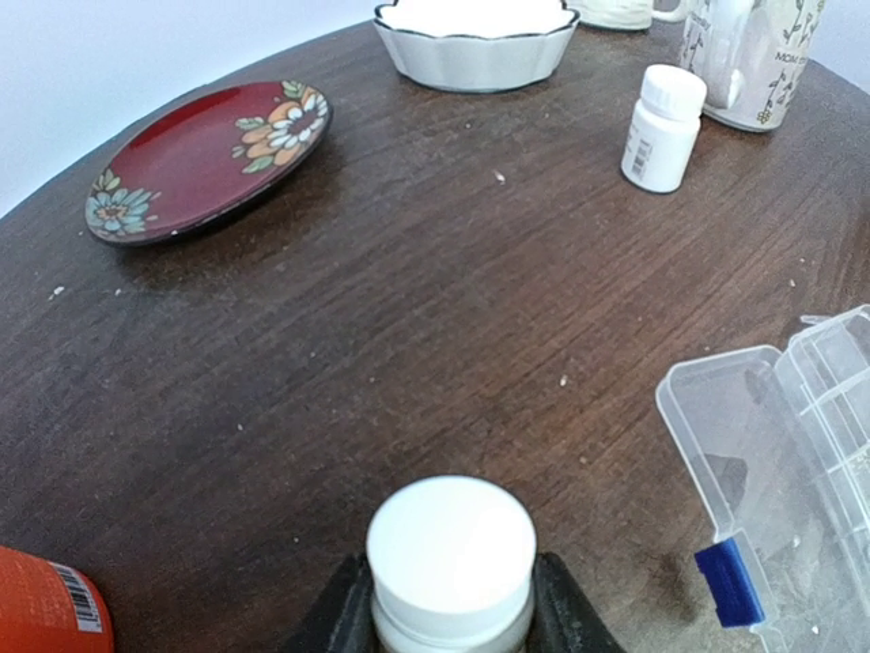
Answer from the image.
Is pulling the white-capped bottle at (451, 558) to the right in the photo a way to move it away from the blue latch?
A: yes
B: no
-> B
Should the camera pan left to bring the blue latch to the centre of the shot?
A: no
B: yes
-> A
Explaining to a person looking back at the camera: is the flowered mug on their right or left relative to the white-capped bottle at (451, 558)?
A: right
B: left
-> B
Suppose the blue latch and the flowered mug were shifted, keeping their distances from the camera, so it looked straight through both. Which would be in front, the blue latch or the flowered mug?
A: the blue latch
B: the flowered mug
-> A
Leaving out the nearer of the flowered mug and the white-capped bottle at (451, 558) to the camera, is the flowered mug the one left?
A: no
B: yes
-> B
To back off from the flowered mug, should the gripper head right or left in the camera's view?
A: right
B: left
-> B
